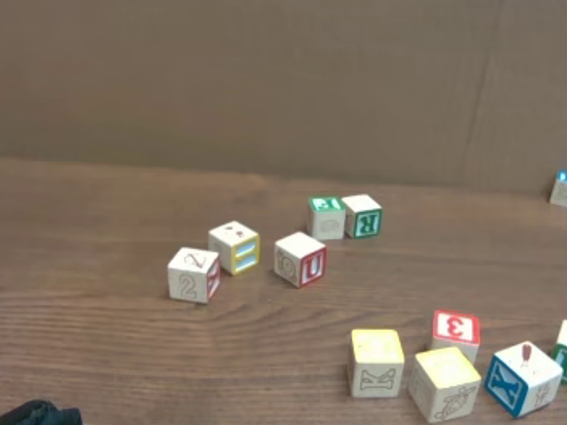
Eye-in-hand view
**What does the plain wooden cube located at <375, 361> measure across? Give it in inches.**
I'd say 1.3 in.

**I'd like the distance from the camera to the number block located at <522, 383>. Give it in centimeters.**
Maybe 31.1 cm.

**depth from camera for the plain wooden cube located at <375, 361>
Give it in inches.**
I'd estimate 12.4 in.

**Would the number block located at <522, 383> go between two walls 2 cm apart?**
no

